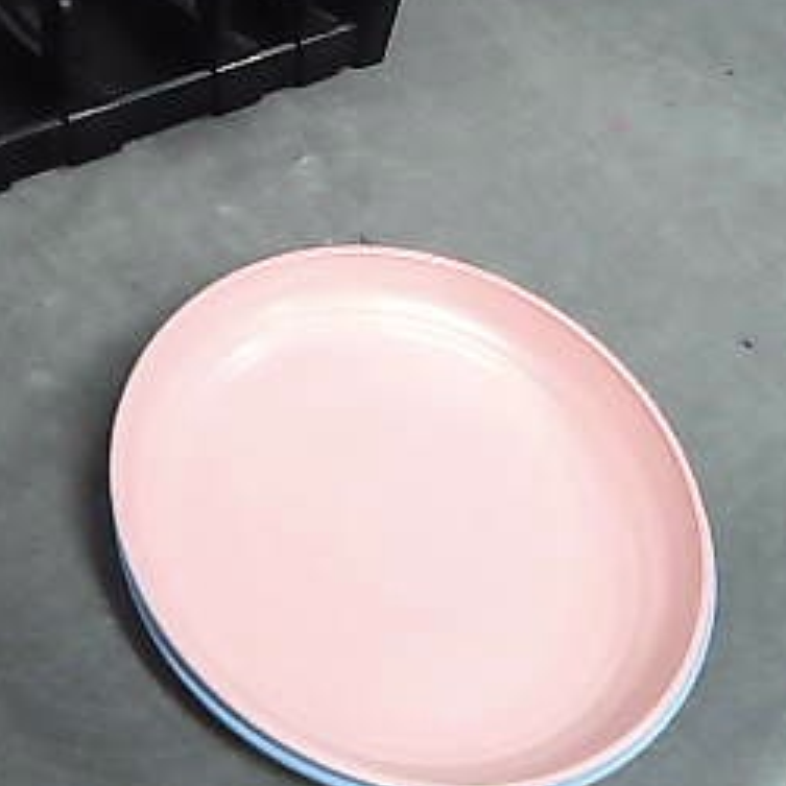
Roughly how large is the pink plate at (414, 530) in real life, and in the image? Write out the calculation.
Actual size: about 20.2 cm
Edges: (135, 368), (689, 679)
Size in the image = sqrt((689 - 135)^2 + (679 - 368)^2) = 635 px
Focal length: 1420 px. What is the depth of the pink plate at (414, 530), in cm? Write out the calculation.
Depth = focal length * actual size / size in the image = 1420 * 20.2 / 635 = 45.2 cm
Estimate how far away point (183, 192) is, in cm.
56.6
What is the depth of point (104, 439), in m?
0.480
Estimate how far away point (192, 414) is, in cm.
47.3
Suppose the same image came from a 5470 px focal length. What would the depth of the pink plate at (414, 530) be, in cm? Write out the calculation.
Depth = focal length * actual size / size in the image = 5470 * 20.2 / 635 = 174.0 cm
